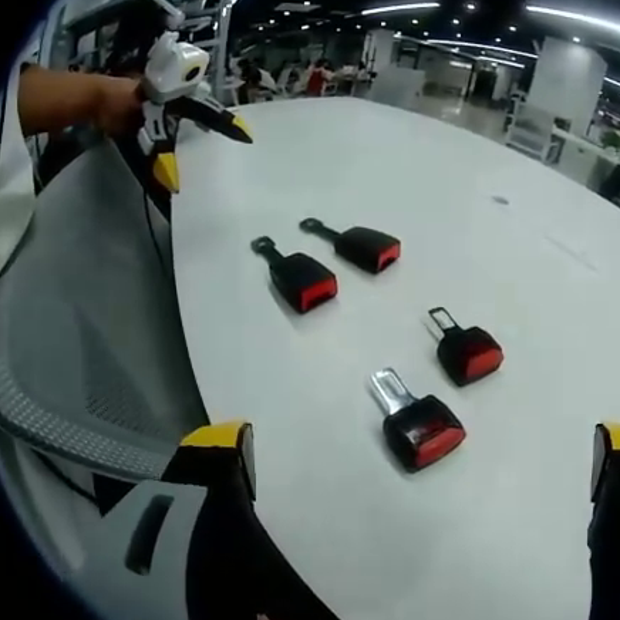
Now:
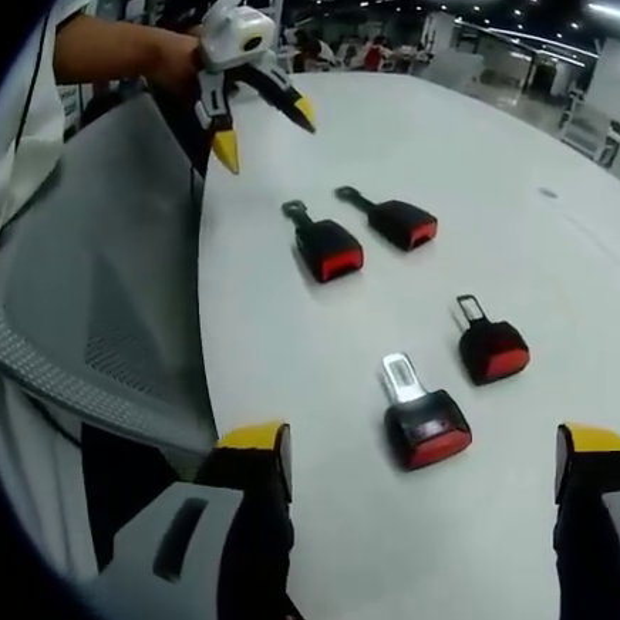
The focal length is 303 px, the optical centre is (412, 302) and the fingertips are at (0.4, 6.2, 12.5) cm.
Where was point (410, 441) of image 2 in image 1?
[411, 445]
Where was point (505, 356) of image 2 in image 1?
[481, 357]
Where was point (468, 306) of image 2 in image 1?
[440, 317]
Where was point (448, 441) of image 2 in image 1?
[444, 439]
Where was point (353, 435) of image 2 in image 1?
[356, 447]
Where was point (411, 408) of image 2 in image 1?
[405, 415]
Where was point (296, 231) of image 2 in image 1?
[269, 267]
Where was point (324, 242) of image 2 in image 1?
[299, 274]
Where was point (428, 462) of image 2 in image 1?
[429, 462]
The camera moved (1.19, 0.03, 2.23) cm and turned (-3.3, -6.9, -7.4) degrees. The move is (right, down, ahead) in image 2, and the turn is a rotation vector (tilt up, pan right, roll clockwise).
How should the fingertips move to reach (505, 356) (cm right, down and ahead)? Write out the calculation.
Same point in image 1: (481, 357)
Lens distortion: small
Corrected for the turn = (481, 357) rotated by (3.3, 6.9, 7.4) degrees = (513, 352)
Disparity in x = 513 − 505 = 8 px, too small to triangulate
Estimated depth ≈ 24.2 cm
Right of the camera ≈ 7.7 cm
Down from the camera ≈ 4.5 cm
Offset = (right, down, depth) − fingertips = (7.7, 4.5, 24.2) − (0.4, 6.2, 12.5) = (7.3, -1.7, 11.7) cm
Between the fingers? no
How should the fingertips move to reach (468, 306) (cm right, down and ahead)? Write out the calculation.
Same point in image 1: (440, 317)
Lens distortion: small
Corrected for the turn = (440, 317) rotated by (3.3, 6.9, 7.4) degrees = (476, 306)
Disparity in x = 476 − 468 = 8 px, too small to triangulate
Estimated depth ≈ 31.0 cm
Right of the camera = (x − centre x) × depth ÷ focal length = (468 − 412) × 31.0 ÷ 303 = 5.7 cm
Down from the camera = (y − centre y) × depth ÷ focal length = (306 − 302) × 31.0 ÷ 303 = 0.4 cm
Offset = (right, down, depth) − fingertips = (5.7, 0.4, 31.0) − (0.4, 6.2, 12.5) = (5.3, -5.8, 18.5) cm
Between the fingers? no
